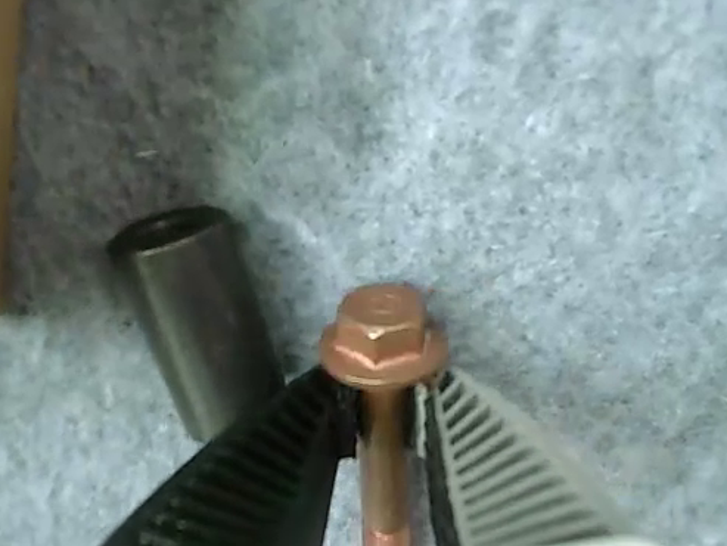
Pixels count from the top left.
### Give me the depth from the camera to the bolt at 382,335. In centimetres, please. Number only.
10

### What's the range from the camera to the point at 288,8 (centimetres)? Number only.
10

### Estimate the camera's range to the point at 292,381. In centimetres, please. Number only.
11

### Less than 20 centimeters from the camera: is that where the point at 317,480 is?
Yes

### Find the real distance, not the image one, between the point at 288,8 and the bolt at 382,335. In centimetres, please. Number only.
5

